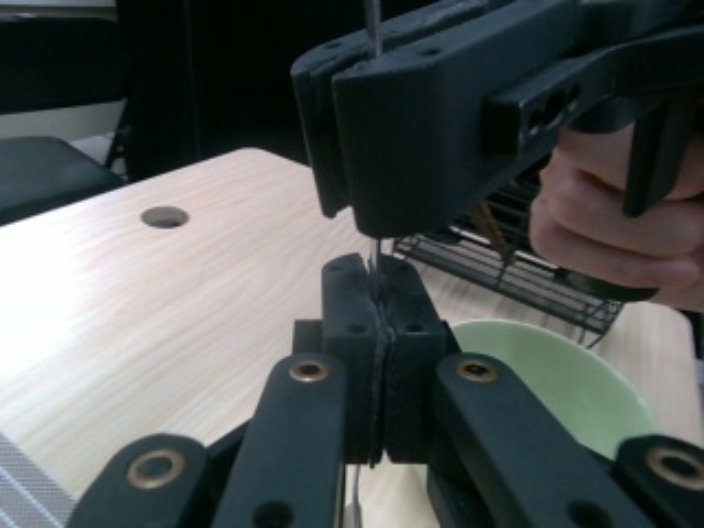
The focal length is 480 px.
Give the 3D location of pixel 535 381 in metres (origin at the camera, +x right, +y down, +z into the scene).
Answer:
(0.116, 0.075, 0.312)

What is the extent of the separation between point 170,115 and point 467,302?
1363mm

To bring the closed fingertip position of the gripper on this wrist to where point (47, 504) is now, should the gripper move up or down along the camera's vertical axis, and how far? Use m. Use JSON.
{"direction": "down", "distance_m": 0.118}

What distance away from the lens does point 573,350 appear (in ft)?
0.988

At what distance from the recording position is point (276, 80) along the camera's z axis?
52.34 inches

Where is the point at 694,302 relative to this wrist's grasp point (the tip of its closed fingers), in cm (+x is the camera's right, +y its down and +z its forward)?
(11.5, 0.6, 5.6)

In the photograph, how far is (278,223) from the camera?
536 mm

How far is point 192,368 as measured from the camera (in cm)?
33.3

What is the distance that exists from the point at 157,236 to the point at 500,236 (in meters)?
0.345

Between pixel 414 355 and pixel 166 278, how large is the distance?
0.381 m

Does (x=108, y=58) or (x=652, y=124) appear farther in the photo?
(x=108, y=58)

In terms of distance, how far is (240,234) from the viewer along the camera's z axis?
49.9 cm

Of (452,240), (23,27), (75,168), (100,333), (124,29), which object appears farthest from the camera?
(75,168)

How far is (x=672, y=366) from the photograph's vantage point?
1.489 ft

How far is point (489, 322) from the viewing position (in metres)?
0.304

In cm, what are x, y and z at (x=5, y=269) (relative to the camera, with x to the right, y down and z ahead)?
(-29.2, 0.5, 38.0)

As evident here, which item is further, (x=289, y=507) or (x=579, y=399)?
(x=579, y=399)

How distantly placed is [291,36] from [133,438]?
119.9cm

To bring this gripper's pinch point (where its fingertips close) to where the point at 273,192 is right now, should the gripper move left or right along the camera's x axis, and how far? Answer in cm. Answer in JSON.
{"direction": "left", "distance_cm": 10.1}

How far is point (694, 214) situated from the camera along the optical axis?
0.471 feet

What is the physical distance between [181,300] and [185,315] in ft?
0.071

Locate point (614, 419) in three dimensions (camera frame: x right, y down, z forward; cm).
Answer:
(14.8, 8.8, 27.8)

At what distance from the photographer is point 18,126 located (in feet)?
4.503

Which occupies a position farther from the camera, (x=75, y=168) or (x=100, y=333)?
(x=75, y=168)

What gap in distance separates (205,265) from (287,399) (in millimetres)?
401

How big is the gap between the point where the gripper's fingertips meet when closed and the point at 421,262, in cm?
41.5

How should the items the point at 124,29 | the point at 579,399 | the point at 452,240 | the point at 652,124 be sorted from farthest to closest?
the point at 124,29
the point at 452,240
the point at 579,399
the point at 652,124
